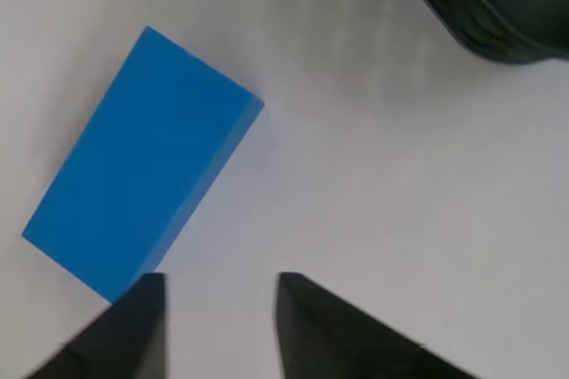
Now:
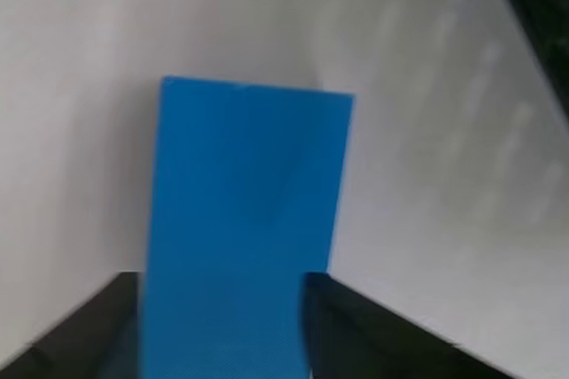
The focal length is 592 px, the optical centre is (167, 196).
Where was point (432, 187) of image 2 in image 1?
[328, 72]
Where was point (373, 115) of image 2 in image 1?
[273, 24]
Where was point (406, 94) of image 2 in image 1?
[296, 4]
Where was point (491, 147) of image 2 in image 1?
[369, 33]
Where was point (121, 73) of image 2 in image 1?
[89, 24]
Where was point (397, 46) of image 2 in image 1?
out of view
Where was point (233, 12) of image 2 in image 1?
out of view
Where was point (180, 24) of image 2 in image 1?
out of view
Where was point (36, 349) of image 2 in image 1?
on the gripper
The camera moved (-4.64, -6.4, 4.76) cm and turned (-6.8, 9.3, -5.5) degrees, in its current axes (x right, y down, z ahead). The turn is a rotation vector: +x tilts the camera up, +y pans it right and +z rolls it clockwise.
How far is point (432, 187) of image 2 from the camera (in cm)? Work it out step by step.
Same point in image 1: (328, 72)
Lens distortion: small
Corrected for the turn = (328, 72) rotated by (6.8, -9.3, 5.5) degrees = (246, 13)
Disparity in x = 246 - 432 = -186 px
Pixels from centre = 246 - 167 = 79 px
Depth = (focal length · move right - pixels from centre · move ahead) / disparity = (592 · (-4.64) - 79 · 4.76) / (-186) = (-2746.88 - 376.04) / (-186) = -3122.92 / (-186) = 16.8 cm
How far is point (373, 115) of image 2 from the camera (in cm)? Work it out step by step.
Same point in image 1: (273, 24)
Lens distortion: small
Corrected for the turn = (273, 24) rotated by (6.8, -9.3, 5.5) degrees = (198, -45)
Disparity in x = 198 - 373 = -175 px
Pixels from centre = 198 - 167 = 31 px
Depth = (focal length · move right - pixels from centre · move ahead) / disparity = (592 · (-4.64) - 31 · 4.76) / (-175) = (-2746.88 - 147.56) / (-175) = -2894.44 / (-175) = 16.5 cm
